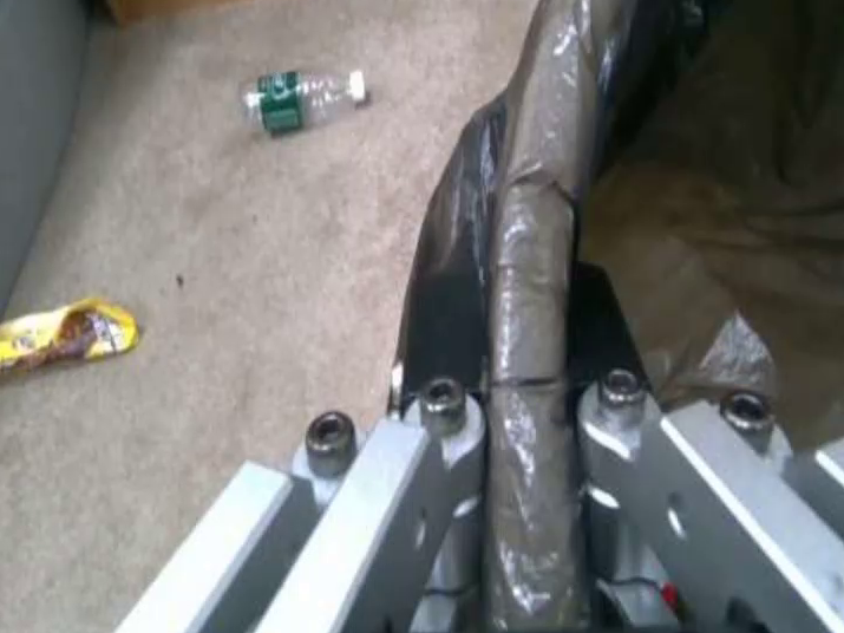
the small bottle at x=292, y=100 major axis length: 165 millimetres
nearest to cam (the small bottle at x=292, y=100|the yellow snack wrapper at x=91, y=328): The yellow snack wrapper
